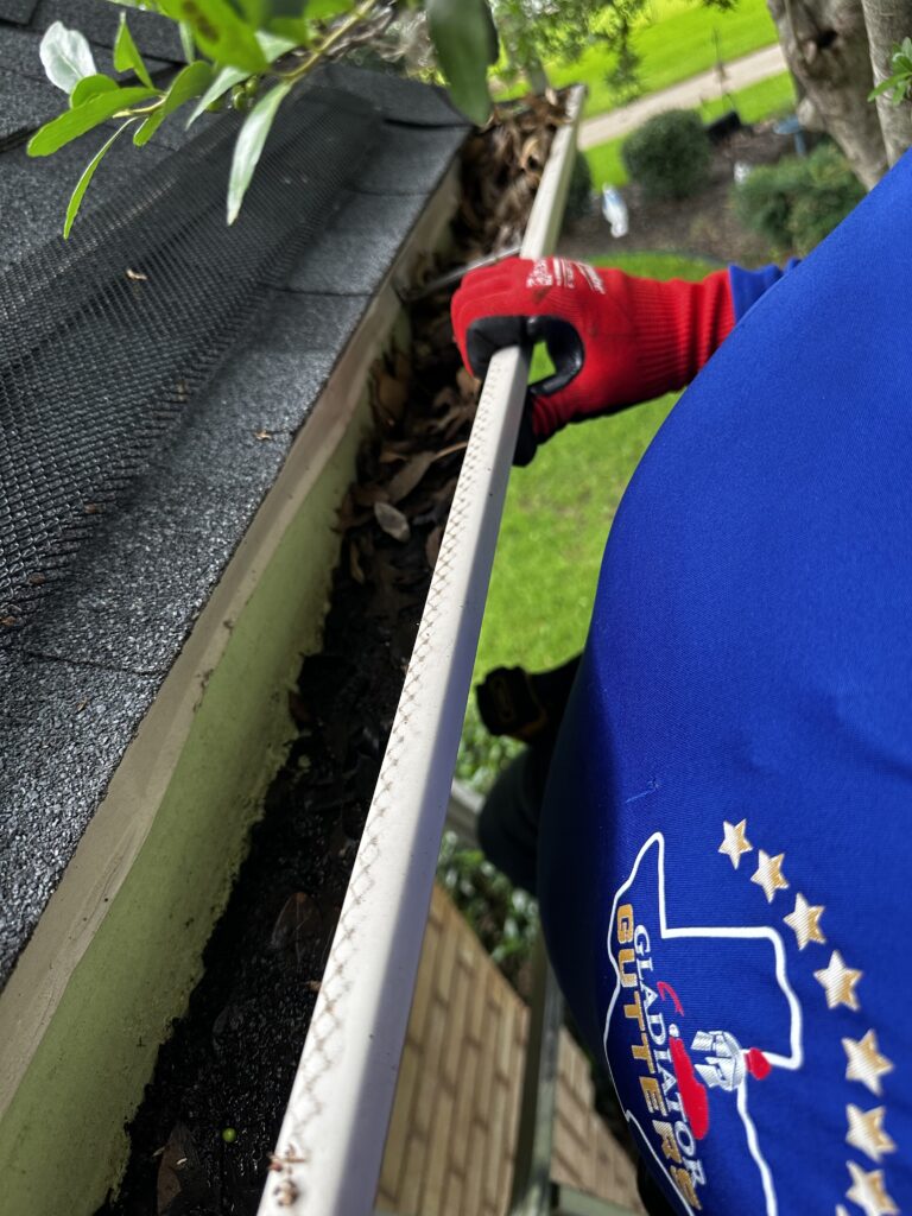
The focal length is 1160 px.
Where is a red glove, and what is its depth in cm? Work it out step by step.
Pixel: (589, 334)
Edges: (455, 331), (724, 336)
Apparent size = sqrt((724 - 455)**2 + (336 - 331)**2) = 269 px
Physical size ~ 19.9 cm
Depth = focal length * physical size / apparent size = 1160 * 19.9 / 269 = 85.8 cm
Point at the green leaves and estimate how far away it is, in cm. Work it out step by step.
Pixel: (252, 145)
Edges: (229, 222), (285, 81)
Apparent size = sqrt((285 - 229)**2 + (222 - 81)**2) = 152 px
Physical size ~ 7.1 cm
Depth = focal length * physical size / apparent size = 1160 * 7.1 / 152 = 54.2 cm
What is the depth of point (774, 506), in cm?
65.5
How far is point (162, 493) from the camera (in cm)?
71.9
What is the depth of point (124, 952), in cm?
65.8
